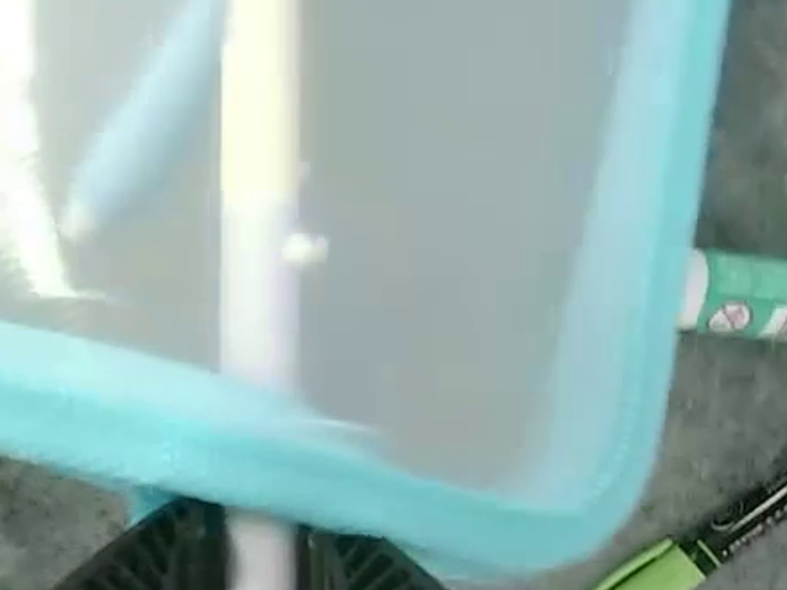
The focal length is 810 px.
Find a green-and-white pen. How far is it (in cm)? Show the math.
Position in the image: (780, 300)
Edge pixels: (772, 339), (781, 261)
Size in pixels = sqrt((781 - 772)**2 + (339 - 261)**2) = 79 px
Real size ~ 2.0 cm
Depth = focal length * real size / size in pixels = 810 * 2.0 / 79 = 20.5 cm
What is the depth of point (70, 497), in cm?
23.4
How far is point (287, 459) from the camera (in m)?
0.120
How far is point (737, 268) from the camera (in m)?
0.199
